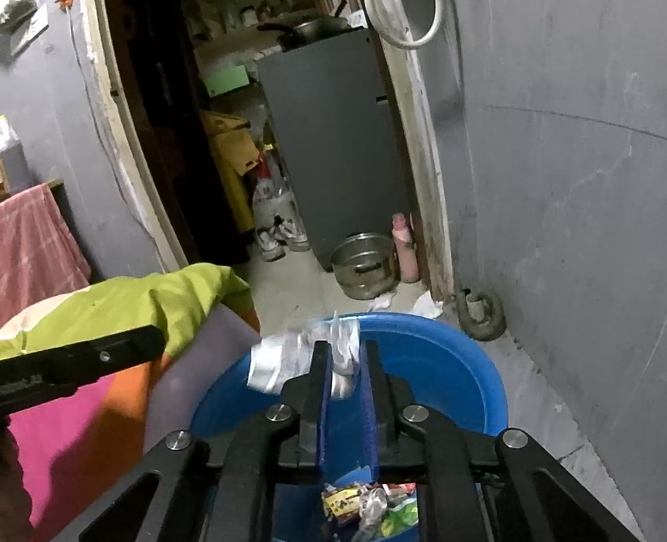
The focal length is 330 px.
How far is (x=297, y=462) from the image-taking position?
0.067 meters

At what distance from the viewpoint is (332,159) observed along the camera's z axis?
1072 mm

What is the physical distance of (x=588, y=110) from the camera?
0.300 meters

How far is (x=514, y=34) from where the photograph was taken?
14.57 inches

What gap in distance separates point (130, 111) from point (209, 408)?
78.3 centimetres

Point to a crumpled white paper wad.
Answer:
[290, 358]

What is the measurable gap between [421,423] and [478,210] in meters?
0.825

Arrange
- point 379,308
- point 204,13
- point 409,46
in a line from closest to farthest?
point 409,46, point 379,308, point 204,13

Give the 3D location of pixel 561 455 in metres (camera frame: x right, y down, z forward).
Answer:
(0.442, 0.363, 0.436)

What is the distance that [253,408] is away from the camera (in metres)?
0.317

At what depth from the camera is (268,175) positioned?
160.8 centimetres

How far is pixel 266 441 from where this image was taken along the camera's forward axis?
0.224 ft

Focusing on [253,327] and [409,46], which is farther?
[409,46]

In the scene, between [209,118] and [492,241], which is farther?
[209,118]

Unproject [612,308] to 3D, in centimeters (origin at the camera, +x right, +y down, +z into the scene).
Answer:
(43.1, 6.1, 35.9)

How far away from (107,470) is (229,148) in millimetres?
1640

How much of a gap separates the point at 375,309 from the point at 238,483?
3.205 feet

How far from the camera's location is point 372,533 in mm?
311
